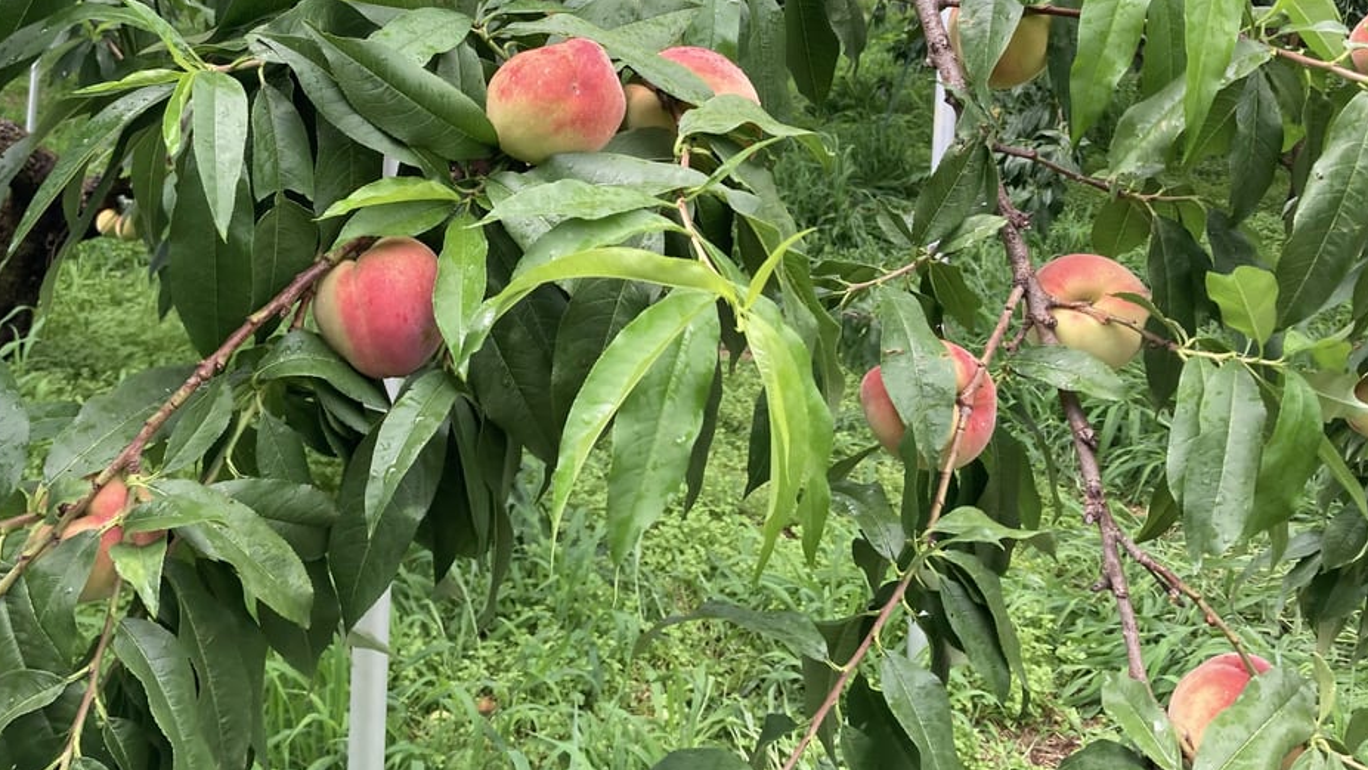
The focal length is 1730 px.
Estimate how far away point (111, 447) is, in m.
0.828
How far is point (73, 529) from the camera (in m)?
0.792
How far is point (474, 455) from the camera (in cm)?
86.7
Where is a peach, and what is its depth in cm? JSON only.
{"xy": [381, 309], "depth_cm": 84.0}
